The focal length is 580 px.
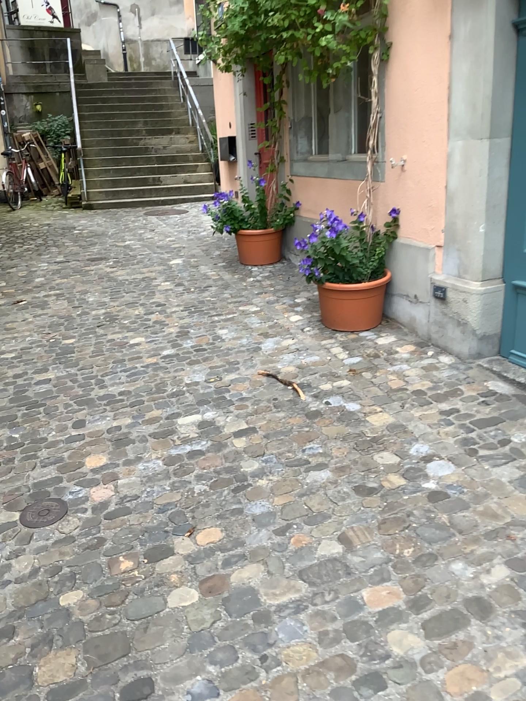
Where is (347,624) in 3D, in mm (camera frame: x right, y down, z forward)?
(267, 874, 1809)

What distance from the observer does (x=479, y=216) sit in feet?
10.8

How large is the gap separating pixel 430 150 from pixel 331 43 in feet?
3.48

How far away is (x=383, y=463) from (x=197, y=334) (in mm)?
1932

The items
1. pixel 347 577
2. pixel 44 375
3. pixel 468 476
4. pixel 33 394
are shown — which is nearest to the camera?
pixel 347 577

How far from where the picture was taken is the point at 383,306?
427 centimetres

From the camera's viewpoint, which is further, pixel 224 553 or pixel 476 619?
pixel 224 553

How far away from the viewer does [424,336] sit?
12.5 feet

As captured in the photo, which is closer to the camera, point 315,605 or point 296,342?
point 315,605

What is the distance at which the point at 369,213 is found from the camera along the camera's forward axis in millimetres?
4137

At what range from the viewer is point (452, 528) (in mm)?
2174

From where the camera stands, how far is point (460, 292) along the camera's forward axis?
347 centimetres

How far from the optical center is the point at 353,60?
3891mm

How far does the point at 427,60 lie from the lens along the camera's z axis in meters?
3.40

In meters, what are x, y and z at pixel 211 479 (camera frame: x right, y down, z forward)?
(-0.22, 0.60, 2.56)

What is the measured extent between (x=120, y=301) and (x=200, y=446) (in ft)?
7.81

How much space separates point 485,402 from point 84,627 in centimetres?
217

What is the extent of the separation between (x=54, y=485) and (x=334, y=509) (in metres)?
1.23

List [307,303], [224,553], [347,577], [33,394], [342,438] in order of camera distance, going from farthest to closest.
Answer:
[307,303] > [33,394] > [342,438] > [224,553] > [347,577]

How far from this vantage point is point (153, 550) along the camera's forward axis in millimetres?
2158

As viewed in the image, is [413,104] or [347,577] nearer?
[347,577]

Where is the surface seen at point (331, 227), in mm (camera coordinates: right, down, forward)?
(474, -786, 3965)

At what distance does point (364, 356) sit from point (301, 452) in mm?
1131
